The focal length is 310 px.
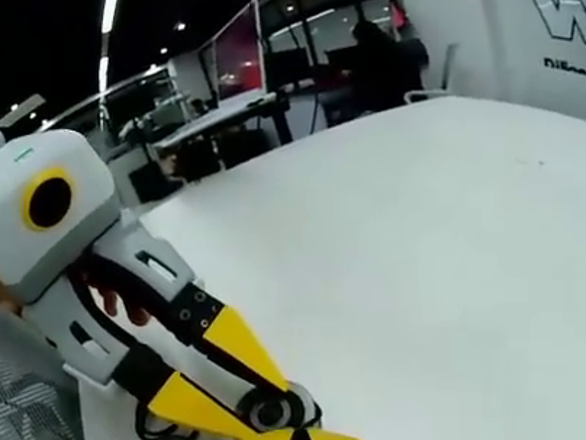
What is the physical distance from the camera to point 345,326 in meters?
0.180

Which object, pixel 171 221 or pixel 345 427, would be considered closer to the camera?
pixel 345 427

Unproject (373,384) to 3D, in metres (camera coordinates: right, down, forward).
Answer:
(0.042, 0.084, 0.139)

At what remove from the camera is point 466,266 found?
19.3 centimetres

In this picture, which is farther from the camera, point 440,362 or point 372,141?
point 372,141

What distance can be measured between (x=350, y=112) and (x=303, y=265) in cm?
184.3

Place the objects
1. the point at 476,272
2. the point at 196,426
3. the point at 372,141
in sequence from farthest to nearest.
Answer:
the point at 372,141 → the point at 476,272 → the point at 196,426

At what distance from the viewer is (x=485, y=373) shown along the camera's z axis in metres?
0.121

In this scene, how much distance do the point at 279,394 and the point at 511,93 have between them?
1778 mm

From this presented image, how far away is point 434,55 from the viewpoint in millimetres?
1656

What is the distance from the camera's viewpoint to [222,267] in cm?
27.9

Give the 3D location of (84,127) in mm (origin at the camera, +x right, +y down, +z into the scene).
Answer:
(-2966, -1491, 3598)

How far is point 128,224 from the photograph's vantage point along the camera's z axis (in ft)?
0.483

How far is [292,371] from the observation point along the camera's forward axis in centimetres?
16.1

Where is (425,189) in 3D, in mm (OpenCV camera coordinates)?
(140, -37, 308)

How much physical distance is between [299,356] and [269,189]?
0.285m

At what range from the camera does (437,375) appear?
131 mm

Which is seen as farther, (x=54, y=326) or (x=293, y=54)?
(x=293, y=54)

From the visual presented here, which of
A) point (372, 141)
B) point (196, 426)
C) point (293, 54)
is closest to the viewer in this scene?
point (196, 426)

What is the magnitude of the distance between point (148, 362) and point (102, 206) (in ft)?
0.241

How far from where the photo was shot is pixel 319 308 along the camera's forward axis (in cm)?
19.9

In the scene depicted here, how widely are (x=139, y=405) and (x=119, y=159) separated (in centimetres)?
328.4

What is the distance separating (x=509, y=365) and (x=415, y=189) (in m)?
0.224
